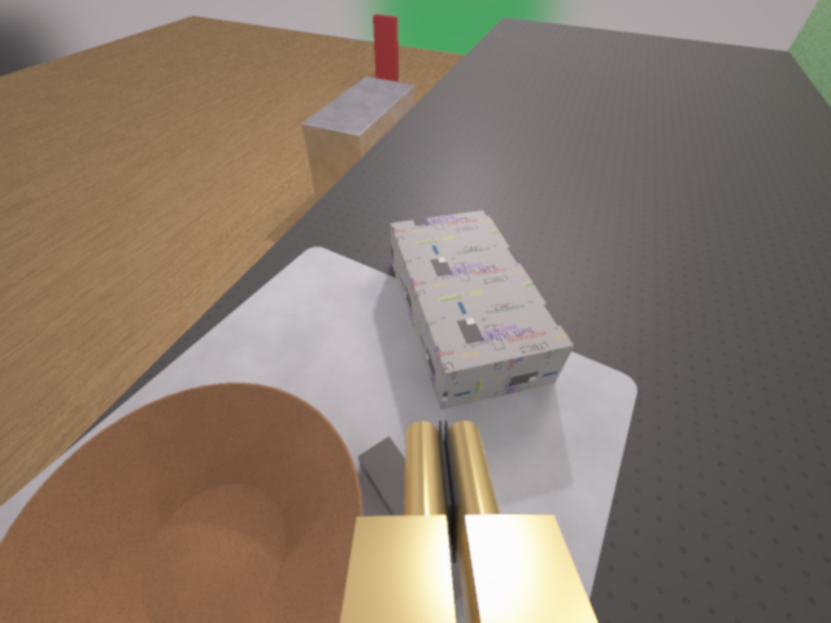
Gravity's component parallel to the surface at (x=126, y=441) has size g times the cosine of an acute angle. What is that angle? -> Around 47°.
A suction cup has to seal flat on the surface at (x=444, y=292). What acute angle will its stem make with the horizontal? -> Around 90°.
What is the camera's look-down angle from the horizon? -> Around 48°.
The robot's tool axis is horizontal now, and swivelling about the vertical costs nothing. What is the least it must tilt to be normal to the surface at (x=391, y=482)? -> Around 90°.
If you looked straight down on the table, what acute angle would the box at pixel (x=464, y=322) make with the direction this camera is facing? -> Around 16°.
